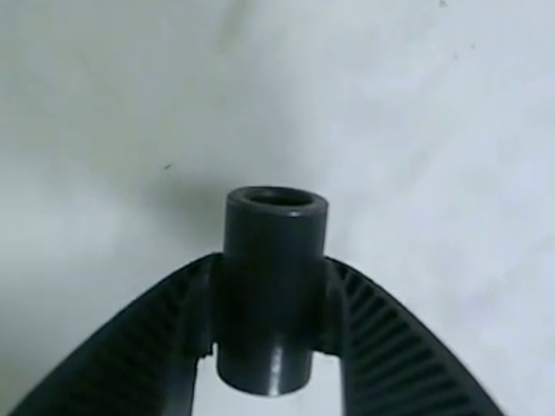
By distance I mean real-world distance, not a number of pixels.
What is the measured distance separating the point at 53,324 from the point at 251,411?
0.175ft

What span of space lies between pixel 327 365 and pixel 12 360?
0.253ft

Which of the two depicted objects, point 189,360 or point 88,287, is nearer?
point 189,360

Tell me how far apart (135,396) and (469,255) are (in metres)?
0.09

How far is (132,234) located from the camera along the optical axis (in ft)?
0.48

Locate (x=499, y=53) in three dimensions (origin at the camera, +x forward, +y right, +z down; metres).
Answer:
(0.133, 0.046, -0.033)

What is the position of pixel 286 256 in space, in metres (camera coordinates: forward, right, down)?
(0.118, 0.002, 0.009)

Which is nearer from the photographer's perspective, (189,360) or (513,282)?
(189,360)

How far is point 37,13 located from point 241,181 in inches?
2.14

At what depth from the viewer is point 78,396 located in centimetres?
9.3

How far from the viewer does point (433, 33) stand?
131 mm

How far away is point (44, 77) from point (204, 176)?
1.55 inches

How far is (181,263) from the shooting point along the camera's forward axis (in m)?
0.15

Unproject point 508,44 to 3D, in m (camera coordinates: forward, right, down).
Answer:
(0.132, 0.048, -0.034)

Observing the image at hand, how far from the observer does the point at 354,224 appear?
14.6 cm

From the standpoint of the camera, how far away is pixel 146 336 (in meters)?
0.11

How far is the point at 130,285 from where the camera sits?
151 millimetres

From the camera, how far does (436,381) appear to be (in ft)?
0.31

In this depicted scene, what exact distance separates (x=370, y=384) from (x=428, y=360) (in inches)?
0.42

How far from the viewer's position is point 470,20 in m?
0.13
